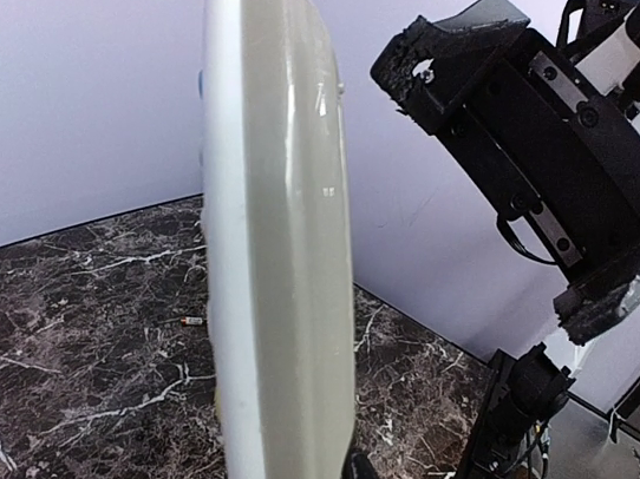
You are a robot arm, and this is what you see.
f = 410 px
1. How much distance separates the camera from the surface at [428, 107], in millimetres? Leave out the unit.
149
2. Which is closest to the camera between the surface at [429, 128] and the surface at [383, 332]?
surface at [429, 128]
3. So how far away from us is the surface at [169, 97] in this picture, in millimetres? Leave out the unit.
715
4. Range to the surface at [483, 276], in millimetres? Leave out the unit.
711
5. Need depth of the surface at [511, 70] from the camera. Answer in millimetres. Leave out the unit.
148
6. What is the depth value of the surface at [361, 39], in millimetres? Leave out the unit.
721
